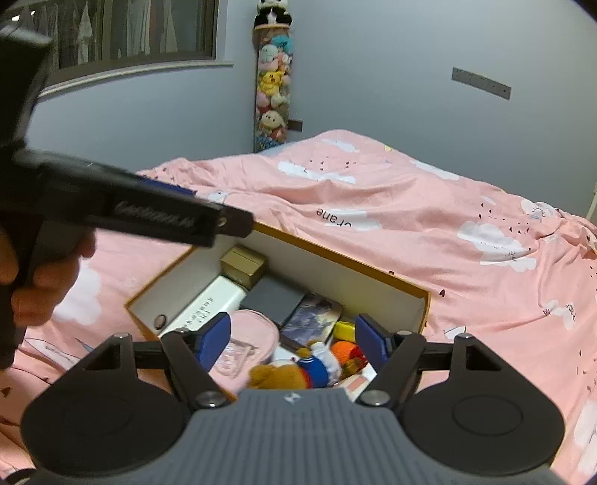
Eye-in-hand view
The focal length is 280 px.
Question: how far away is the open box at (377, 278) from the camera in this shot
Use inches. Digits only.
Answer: 13.3

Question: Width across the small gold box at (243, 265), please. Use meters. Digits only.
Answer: 0.067

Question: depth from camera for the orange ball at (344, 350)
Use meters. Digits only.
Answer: 0.331

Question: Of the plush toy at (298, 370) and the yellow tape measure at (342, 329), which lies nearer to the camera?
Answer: plush toy

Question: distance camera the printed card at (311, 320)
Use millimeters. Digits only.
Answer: 383

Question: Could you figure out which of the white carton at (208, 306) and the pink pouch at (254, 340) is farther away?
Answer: white carton

